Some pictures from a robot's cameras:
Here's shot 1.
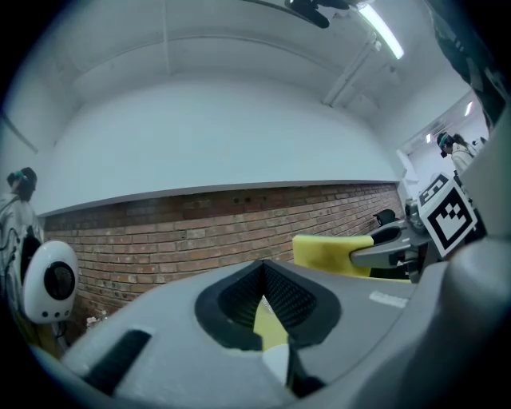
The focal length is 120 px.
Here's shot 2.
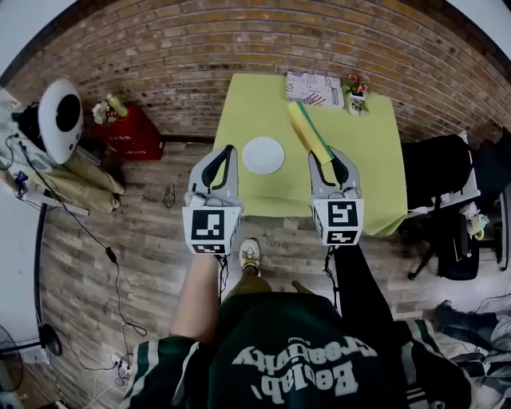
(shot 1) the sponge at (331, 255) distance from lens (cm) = 18.3
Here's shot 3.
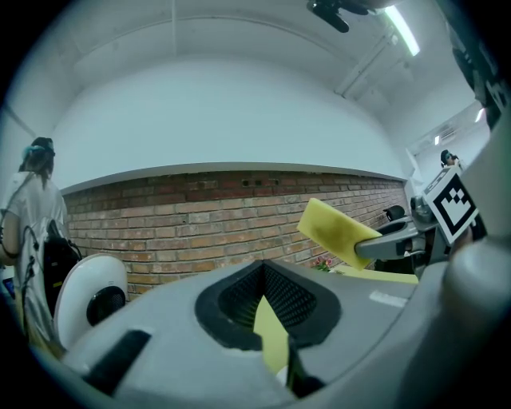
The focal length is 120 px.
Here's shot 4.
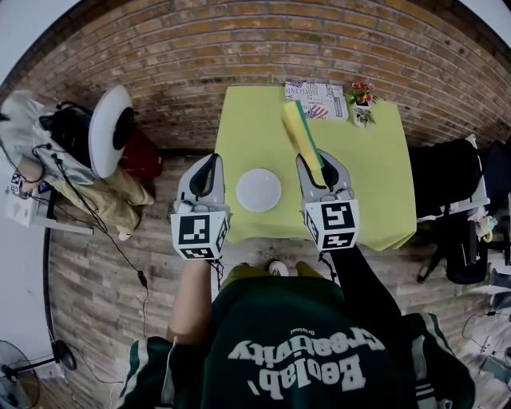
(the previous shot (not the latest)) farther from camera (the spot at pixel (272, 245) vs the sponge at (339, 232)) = spot at pixel (272, 245)
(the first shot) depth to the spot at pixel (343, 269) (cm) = 17.1
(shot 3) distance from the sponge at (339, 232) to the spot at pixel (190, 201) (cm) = 62.5
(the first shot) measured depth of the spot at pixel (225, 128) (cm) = 73.8
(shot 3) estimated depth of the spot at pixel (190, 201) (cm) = 57.1
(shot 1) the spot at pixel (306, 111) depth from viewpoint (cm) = 113.2
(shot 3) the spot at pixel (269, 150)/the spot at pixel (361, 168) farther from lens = spot at pixel (361, 168)
